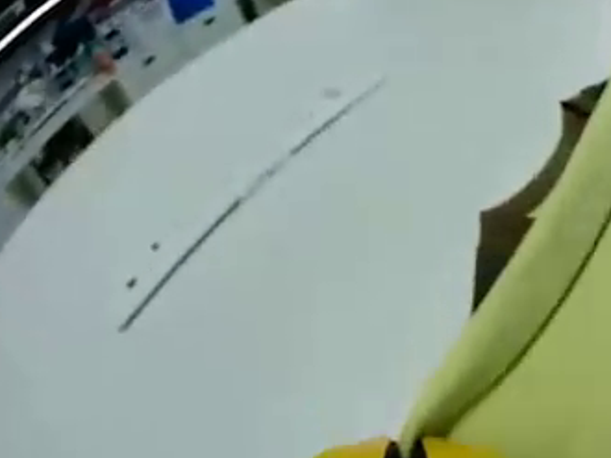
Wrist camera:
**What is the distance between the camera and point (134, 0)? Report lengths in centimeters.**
I'd estimate 443.1cm.

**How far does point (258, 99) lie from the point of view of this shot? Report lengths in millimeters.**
I'd estimate 412mm.

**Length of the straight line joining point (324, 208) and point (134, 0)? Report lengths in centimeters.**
approx 582.7cm

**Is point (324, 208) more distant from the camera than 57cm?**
no

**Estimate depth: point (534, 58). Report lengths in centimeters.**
It's about 27.2cm away.

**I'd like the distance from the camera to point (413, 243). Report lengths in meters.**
Estimated at 0.186m.

